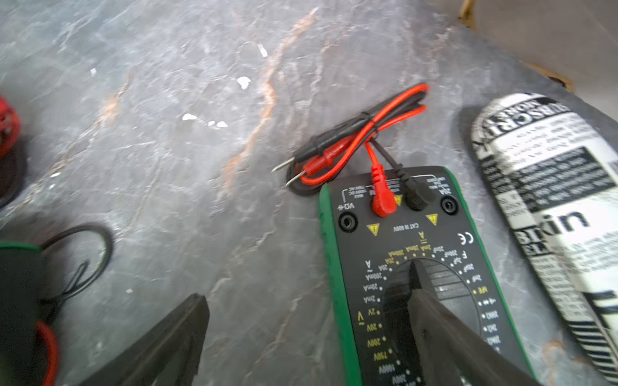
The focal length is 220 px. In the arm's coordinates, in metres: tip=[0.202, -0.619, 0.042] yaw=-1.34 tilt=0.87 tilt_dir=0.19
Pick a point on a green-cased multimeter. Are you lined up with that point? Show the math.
Green-cased multimeter: at (374, 247)
Where the gripper would land if lowered straight down: (306, 302)
Offset right in the picture ≈ 0.030 m
Offset up in the picture ≈ 0.024 m
Picture right, in the arm's axes = (cos(yaw), sin(yaw)) = (cos(-1.34), sin(-1.34)) = (0.229, -0.973)
Picture up, in the arm's axes = (-sin(yaw), cos(yaw)) = (0.973, 0.229)
Move = offset right * picture right + offset up * picture up = 0.030 * (0.229, -0.973) + 0.024 * (0.973, 0.229) = (0.030, -0.024) m
New position = tip + move = (0.202, -0.619) + (0.030, -0.024) = (0.232, -0.643) m
Distance to move = sqrt(0.030^2 + (-0.024)^2) = 0.038 m
Lined up (within 0.02 m)? 0.038 >= 0.02, so no
